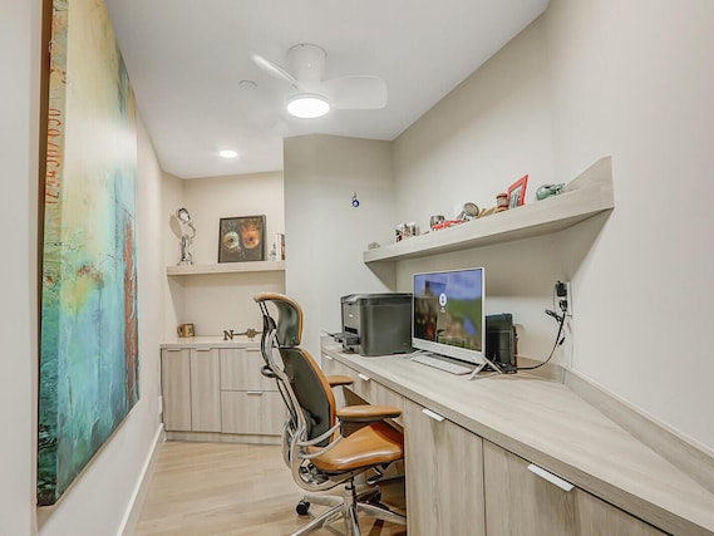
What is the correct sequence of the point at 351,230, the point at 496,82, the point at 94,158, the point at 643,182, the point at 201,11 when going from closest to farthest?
the point at 643,182 < the point at 94,158 < the point at 201,11 < the point at 496,82 < the point at 351,230

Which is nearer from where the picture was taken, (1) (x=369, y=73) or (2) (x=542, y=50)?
(2) (x=542, y=50)

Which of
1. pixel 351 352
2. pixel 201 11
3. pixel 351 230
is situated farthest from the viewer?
pixel 351 230

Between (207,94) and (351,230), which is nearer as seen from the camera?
(207,94)

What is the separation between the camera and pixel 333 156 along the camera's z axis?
3.43 metres

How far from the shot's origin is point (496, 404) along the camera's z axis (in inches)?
56.7

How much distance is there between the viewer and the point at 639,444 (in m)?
1.06

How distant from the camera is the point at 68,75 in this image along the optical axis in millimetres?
1143

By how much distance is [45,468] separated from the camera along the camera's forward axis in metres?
1.01

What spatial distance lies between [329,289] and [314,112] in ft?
4.84

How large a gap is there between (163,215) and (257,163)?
1.07 m

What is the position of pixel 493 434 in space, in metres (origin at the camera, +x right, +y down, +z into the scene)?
(0.41, 0.50, 1.18)

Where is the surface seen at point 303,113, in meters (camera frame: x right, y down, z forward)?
(-0.34, -0.96, 2.44)

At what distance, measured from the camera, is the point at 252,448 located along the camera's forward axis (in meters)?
3.44

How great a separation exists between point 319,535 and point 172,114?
114 inches

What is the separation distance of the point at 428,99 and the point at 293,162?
4.12ft

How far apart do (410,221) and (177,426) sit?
2822mm

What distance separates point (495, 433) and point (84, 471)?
4.59 feet

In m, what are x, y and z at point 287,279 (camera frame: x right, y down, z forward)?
(-0.60, 0.10, 3.41)

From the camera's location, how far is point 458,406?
142cm

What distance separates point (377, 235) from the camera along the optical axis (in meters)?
3.52

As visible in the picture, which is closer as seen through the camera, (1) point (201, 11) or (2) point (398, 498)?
(1) point (201, 11)

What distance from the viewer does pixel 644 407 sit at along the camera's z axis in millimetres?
1109
